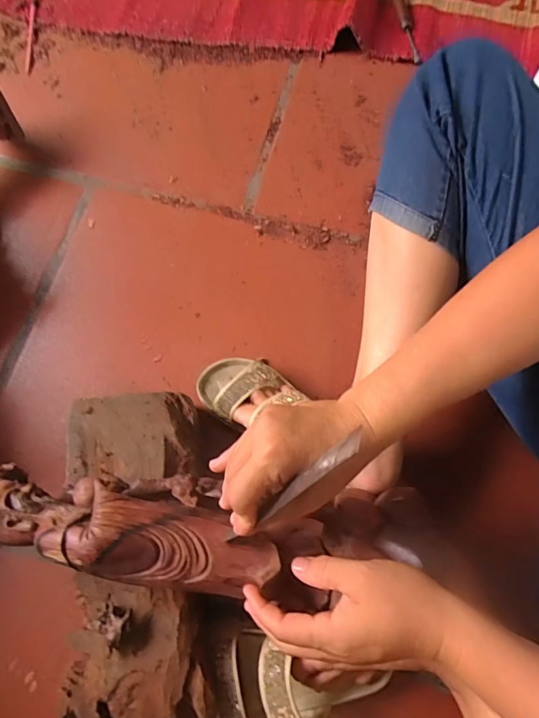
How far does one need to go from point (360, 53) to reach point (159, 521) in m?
0.774

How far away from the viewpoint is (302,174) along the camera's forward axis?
2.108 ft

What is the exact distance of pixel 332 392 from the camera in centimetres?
55.7

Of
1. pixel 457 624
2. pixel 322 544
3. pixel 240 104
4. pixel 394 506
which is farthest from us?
pixel 240 104

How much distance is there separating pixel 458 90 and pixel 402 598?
415 millimetres

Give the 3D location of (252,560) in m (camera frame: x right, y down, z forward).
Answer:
(-0.014, 0.162, 0.334)

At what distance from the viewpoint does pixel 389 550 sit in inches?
13.10

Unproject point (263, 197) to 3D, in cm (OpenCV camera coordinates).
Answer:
(-0.9, -24.3, 63.6)

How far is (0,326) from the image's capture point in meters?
0.607

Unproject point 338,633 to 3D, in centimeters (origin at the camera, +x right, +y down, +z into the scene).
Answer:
(4.6, 18.3, 27.7)

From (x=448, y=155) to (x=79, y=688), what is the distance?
59.9 centimetres

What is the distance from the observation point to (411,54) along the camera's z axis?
0.702m

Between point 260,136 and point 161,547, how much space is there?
2.031ft

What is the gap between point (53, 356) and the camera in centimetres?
56.3

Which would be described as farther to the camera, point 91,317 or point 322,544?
point 91,317

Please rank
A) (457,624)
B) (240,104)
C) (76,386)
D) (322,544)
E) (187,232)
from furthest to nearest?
(240,104) > (187,232) > (76,386) > (322,544) > (457,624)

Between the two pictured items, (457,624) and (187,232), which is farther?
(187,232)

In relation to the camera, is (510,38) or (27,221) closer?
(27,221)

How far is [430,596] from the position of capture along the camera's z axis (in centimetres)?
27.4

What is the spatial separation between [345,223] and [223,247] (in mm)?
184

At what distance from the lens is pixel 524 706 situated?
0.242 m

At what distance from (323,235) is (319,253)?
0.096ft

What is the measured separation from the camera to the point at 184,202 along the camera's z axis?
63.7cm
